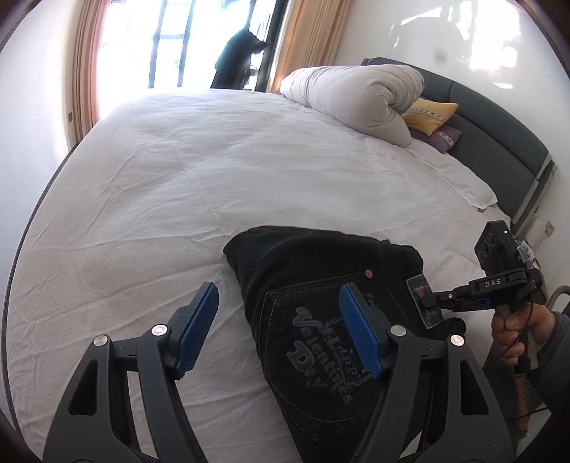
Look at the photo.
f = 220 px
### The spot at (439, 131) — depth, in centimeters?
102 cm

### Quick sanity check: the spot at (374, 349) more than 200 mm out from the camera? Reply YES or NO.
NO

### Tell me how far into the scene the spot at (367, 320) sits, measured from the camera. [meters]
0.08 m

